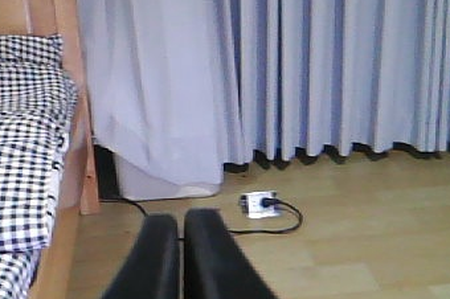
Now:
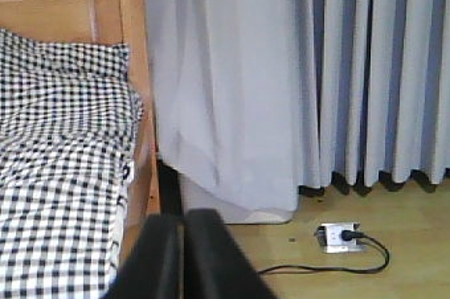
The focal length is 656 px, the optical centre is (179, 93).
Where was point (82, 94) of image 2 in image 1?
[20, 80]
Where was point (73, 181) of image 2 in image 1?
[13, 146]
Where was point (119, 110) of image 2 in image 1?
[54, 92]
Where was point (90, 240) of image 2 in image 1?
[29, 191]
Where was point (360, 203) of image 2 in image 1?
[279, 175]
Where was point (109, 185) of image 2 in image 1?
[44, 149]
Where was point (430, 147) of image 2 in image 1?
[338, 124]
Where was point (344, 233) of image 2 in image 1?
[264, 200]
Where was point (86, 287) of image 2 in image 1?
[26, 227]
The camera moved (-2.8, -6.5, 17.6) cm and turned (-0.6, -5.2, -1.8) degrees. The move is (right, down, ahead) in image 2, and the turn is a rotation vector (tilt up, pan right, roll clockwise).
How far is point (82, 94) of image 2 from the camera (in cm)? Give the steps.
Same point in image 1: (20, 80)
Lens distortion: small
Without the rotation = (20, 80) rotated by (0.6, 5.2, 1.8) degrees = (82, 69)
Shift in y = 69 - 94 = -25 px
Pixels from centre = 69 - 93 = -24 px
Depth = (focal length * move down - pixels from centre * move ahead) / shift = (656 * (-6.5) - (-24) * 17.6) / (-25) = (-4264 - (-422.4)) / (-25) = -3841.6 / (-25) = 153.7 cm
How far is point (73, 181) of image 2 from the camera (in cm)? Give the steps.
Same point in image 1: (13, 146)
Lens distortion: small
Without the rotation = (13, 146) rotated by (0.6, 5.2, 1.8) degrees = (74, 134)
Shift in y = 134 - 181 = -47 px
Pixels from centre = 134 - 93 = 41 px
Depth = (focal length * move down - pixels from centre * move ahead) / shift = (656 * (-6.5) - 41 * 17.6) / (-47) = (-4264 - 721.6) / (-47) = -4985.6 / (-47) = 106.1 cm
